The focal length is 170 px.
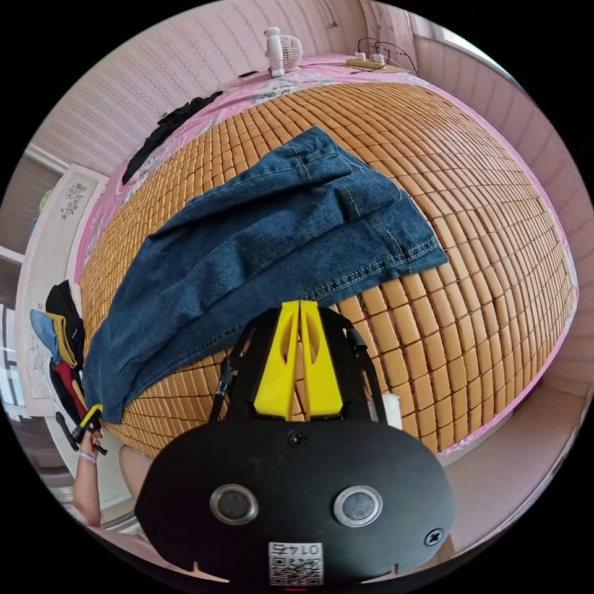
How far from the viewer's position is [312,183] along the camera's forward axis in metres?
0.200

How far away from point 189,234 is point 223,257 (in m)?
0.109

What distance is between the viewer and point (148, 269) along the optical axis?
0.246 meters

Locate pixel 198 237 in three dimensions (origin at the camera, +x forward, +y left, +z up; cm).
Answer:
(24.1, 15.8, 10.3)

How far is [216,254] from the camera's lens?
0.688 ft

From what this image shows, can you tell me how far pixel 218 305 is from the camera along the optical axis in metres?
0.214

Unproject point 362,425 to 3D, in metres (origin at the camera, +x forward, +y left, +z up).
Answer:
(0.046, -0.021, -0.040)

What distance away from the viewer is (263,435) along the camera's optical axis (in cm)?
4.4

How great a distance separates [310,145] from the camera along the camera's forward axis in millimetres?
203

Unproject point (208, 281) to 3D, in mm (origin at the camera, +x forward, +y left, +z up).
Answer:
(210, 117, 27)

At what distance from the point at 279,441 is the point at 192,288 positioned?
231 millimetres

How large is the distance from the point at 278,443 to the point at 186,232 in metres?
0.318

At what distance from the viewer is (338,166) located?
0.189 metres

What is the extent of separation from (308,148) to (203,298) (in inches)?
10.72

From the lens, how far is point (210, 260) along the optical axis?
210 millimetres

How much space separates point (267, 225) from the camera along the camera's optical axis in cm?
19.9

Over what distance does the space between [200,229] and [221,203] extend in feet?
0.190
